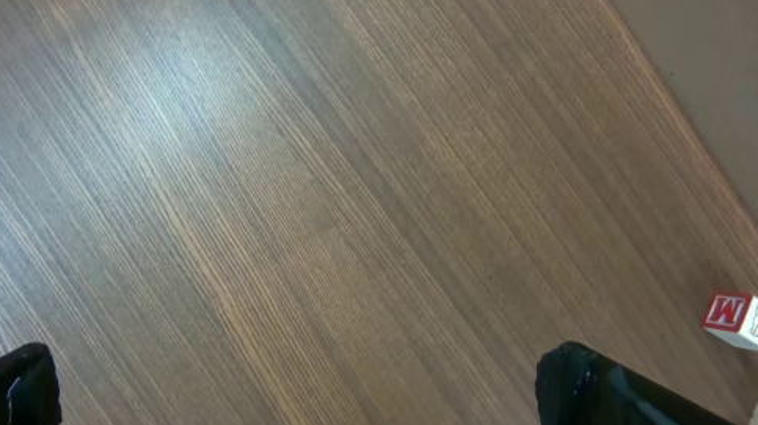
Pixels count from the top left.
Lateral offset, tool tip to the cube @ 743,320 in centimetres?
right 30
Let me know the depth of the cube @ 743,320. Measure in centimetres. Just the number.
35
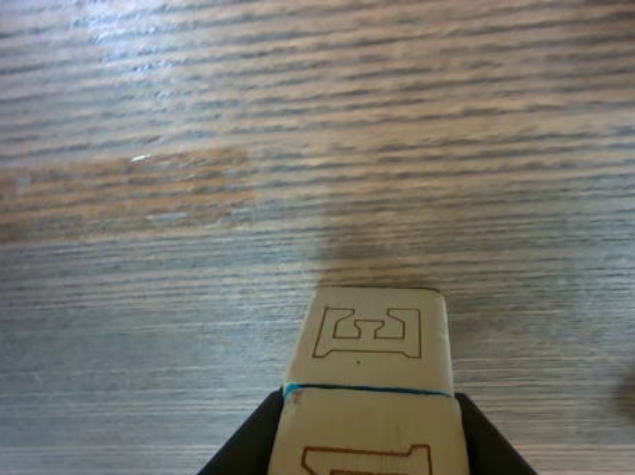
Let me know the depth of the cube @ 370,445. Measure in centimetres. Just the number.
7
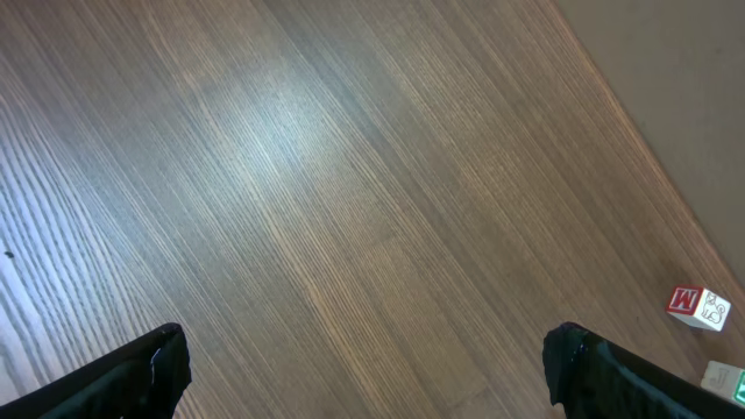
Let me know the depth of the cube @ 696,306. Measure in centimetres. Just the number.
35
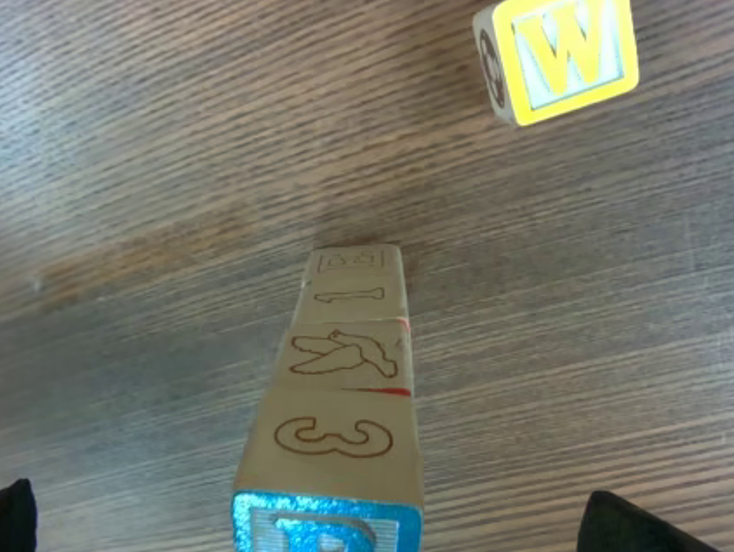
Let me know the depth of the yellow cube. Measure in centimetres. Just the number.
14
